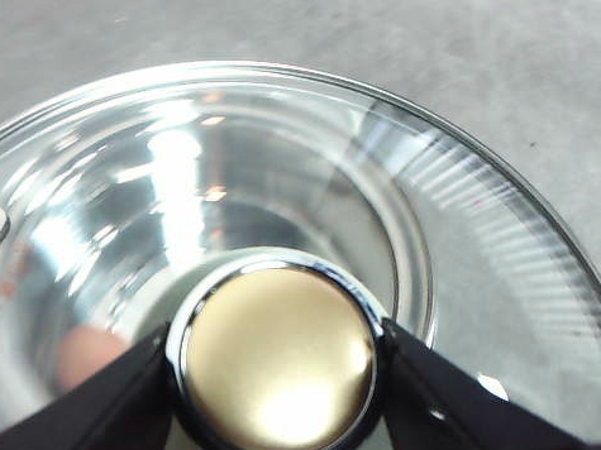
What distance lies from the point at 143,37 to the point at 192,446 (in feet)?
1.762

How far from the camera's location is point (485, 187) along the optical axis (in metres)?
0.217

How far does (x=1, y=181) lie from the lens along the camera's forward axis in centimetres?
21.1

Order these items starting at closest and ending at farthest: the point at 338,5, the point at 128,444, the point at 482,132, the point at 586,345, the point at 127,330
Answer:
the point at 128,444 → the point at 586,345 → the point at 127,330 → the point at 482,132 → the point at 338,5

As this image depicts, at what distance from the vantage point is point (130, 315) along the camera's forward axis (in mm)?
226

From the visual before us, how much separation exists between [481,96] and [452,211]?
0.385 m

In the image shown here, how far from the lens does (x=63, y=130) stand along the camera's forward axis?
0.720ft

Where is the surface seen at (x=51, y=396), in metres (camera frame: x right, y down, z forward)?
(-0.093, 0.064, 0.213)

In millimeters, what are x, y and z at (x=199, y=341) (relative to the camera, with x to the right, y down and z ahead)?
(-19, 22, 108)

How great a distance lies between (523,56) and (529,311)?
1.550 feet

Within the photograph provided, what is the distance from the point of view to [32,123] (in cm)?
20.6

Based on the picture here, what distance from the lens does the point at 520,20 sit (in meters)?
0.647

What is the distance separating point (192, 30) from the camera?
592 millimetres

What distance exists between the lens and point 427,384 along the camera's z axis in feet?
0.321

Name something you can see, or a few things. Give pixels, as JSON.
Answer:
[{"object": "glass lid", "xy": [495, 248]}]

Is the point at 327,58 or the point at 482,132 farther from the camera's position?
the point at 327,58

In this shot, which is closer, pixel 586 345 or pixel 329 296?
pixel 329 296

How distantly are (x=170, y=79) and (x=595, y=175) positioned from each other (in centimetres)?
44.9
